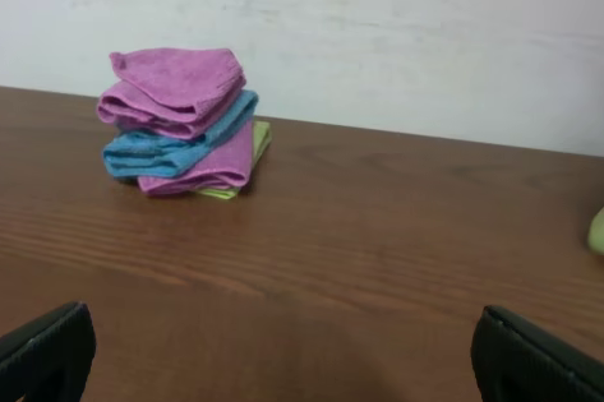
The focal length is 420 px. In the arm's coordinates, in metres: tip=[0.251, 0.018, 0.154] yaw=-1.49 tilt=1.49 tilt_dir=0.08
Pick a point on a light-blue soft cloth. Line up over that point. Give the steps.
Light-blue soft cloth: at (142, 153)
Spot straight below the gripper: below the picture
Error right in the picture ≈ -0.126 m
Error up in the picture ≈ 0.296 m
Picture right, in the arm's axes = (cos(yaw), sin(yaw)) = (cos(-1.49), sin(-1.49)) = (0.081, -0.997)
Picture up, in the arm's axes = (-sin(yaw), cos(yaw)) = (0.997, 0.081)
Move = error right · picture right + error up · picture up = -0.126 · (0.081, -0.997) + 0.296 · (0.997, 0.081) = (0.285, 0.150) m
Target = tip + move = (0.251, 0.018) + (0.285, 0.150) = (0.536, 0.168) m
Length of the move = √(0.285² + 0.150²) = 0.322 m
Lined up before moving (within 0.02 m)? 0.322 ≥ 0.02, so no
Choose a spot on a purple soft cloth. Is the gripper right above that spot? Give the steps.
Purple soft cloth: at (221, 171)
Spot straight below the gripper: below the picture
Error right in the picture ≈ -0.047 m
Error up in the picture ≈ 0.290 m
Picture right, in the arm's axes = (cos(yaw), sin(yaw)) = (cos(-1.49), sin(-1.49)) = (0.081, -0.997)
Picture up, in the arm's axes = (-sin(yaw), cos(yaw)) = (0.997, 0.081)
Move = error right · picture right + error up · picture up = -0.047 · (0.081, -0.997) + 0.290 · (0.997, 0.081) = (0.285, 0.070) m
Target = tip + move = (0.251, 0.018) + (0.285, 0.070) = (0.536, 0.088) m
Length of the move = √(0.285² + 0.070²) = 0.293 m
Lined up (within 0.02 m)? 0.293 ≥ 0.02, so no
